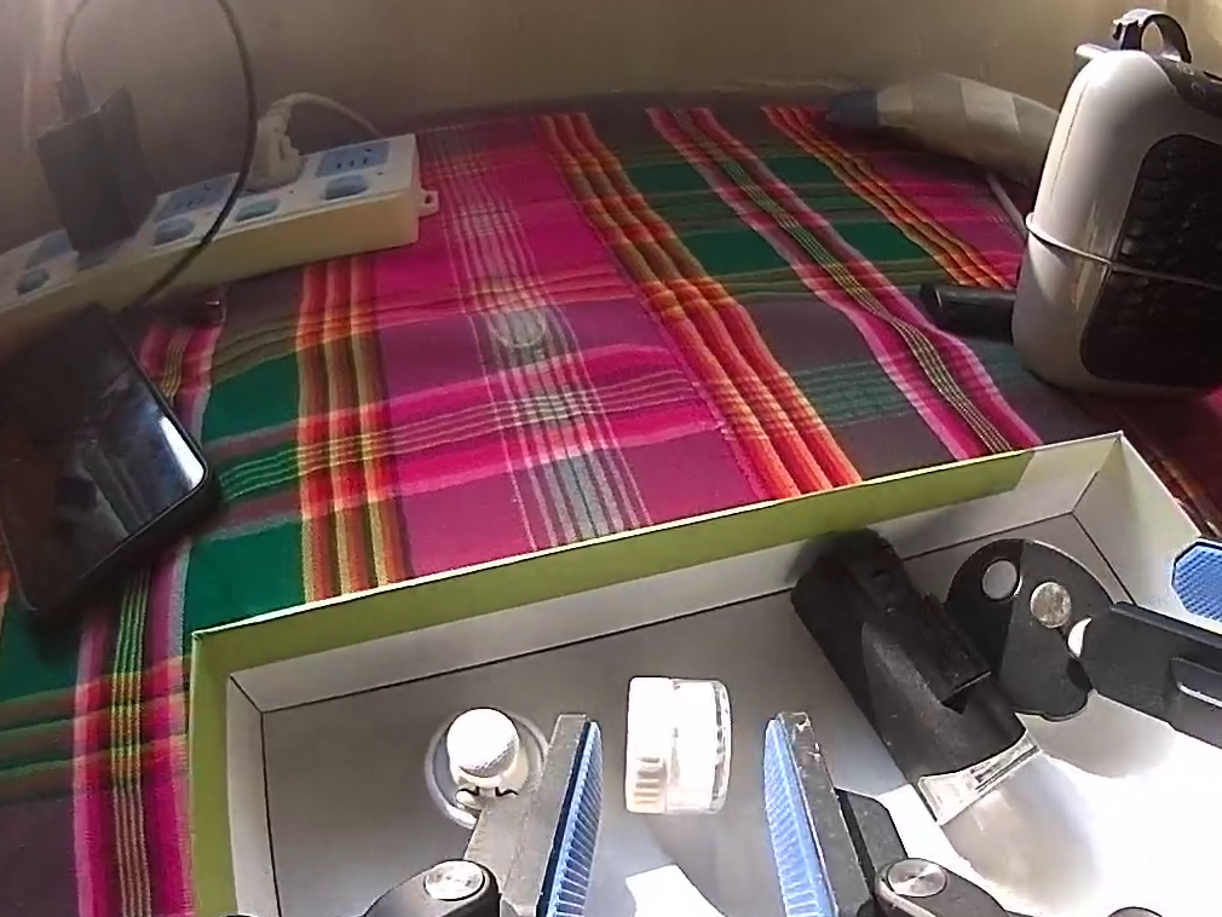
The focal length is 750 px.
> Camera directions only: what left/right, up/down and forward/back move takes the phone located at 99,474 to the small white knob located at 678,720? In millimetres, please.
186 mm right, 56 mm down, 47 mm back.
> From the power strip located at 355,196 to the phone located at 99,474: what is the 3D move in camera-relative left/right, up/down and forward/back? In millimetres, please.
50 mm left, 123 mm down, 80 mm back.
> In this gripper camera view, is the small white knob too wide to fit between fingers that open to 8 mm?
Yep.
